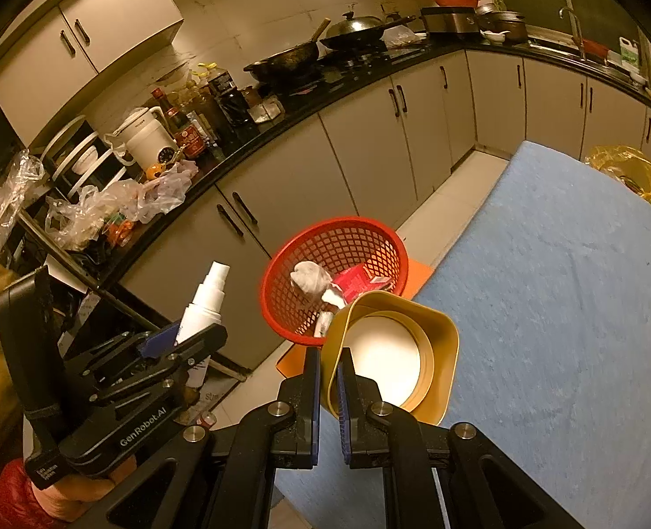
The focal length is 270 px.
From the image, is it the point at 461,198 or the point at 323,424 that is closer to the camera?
the point at 323,424

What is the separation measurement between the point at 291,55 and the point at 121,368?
1.043 m

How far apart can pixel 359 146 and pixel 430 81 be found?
22.03 inches

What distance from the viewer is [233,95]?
0.726m

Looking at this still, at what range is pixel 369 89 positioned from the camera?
829 millimetres

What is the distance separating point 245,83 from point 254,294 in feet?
2.904

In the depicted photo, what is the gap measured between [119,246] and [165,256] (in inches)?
6.00

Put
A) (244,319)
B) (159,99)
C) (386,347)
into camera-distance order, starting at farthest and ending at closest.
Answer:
(244,319), (159,99), (386,347)

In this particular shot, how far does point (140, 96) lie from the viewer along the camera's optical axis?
741 mm

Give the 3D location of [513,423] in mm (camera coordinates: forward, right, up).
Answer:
(172, 175, -142)

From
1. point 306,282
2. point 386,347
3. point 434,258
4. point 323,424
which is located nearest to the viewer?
point 386,347

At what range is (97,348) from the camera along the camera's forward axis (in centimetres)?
15.2

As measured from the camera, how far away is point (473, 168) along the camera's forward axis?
1444mm

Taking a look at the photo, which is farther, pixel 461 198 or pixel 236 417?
pixel 461 198

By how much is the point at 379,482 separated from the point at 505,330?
0.642 ft

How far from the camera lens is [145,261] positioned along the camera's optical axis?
0.623 meters

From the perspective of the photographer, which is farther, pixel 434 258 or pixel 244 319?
pixel 434 258

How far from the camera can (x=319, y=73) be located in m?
0.879

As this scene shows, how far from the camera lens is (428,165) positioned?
4.162 feet

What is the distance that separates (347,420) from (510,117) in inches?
70.40

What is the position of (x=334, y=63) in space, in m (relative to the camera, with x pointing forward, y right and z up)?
(0.970, 0.044, 0.902)

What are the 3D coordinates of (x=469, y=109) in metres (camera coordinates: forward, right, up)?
(1.279, 0.868, 0.958)

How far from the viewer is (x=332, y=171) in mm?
911
